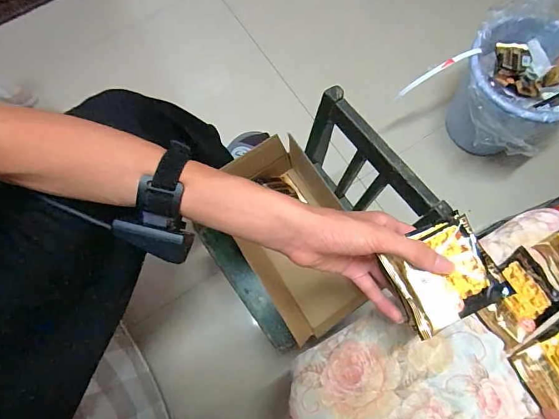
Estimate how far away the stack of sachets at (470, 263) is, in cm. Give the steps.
Endpoints: (415, 229), (462, 318)
Actual size ≈ 8.8 cm
Apparent size = √((462 - 415)² + (318 - 229)²) = 101 px
Focal length ≈ 350 px
Depth = focal length · actual size / apparent size = 350 · 8.8 / 101 = 30.5 cm
